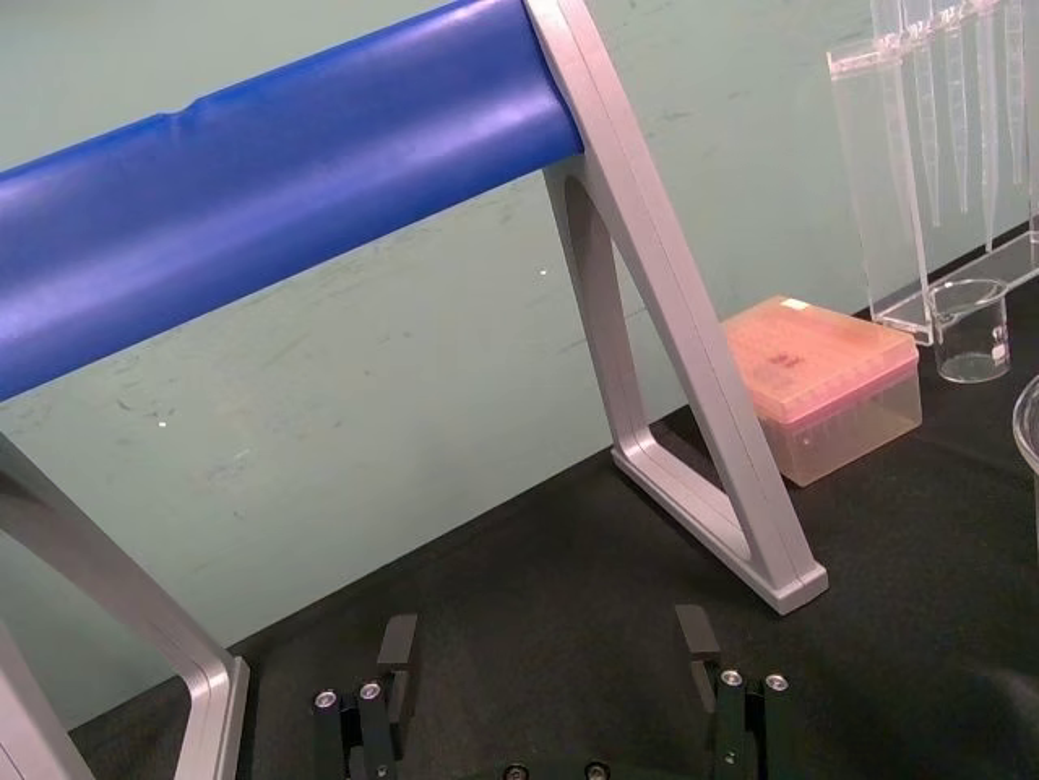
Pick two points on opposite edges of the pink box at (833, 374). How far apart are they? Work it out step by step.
Real span ~ 8.8 cm
Edge pixels: (802, 300), (867, 453)
Apparent span = sqrt((867 - 802)**2 + (453 - 300)**2) = 166 px
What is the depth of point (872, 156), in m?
0.304
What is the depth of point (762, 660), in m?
0.254
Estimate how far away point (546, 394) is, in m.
0.706
